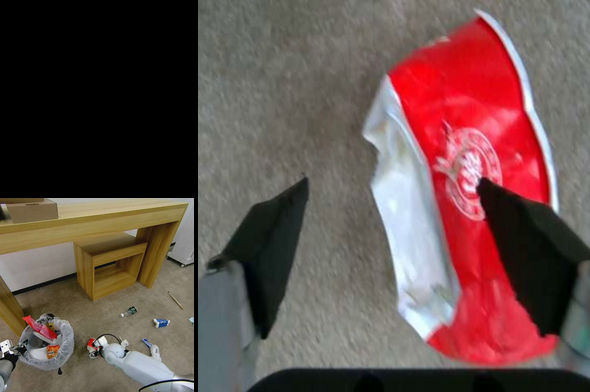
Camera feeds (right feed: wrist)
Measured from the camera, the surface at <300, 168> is 19.8 cm away.
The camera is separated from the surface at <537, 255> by 9.5 cm.
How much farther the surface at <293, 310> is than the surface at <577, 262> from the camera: 10.3 cm.
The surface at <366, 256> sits 19.3 cm from the camera.
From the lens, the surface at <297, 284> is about 18.8 cm away.
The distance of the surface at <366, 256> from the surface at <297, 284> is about 5.3 cm.
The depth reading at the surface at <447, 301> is 15.9 cm.
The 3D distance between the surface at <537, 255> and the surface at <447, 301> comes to 7.4 cm.
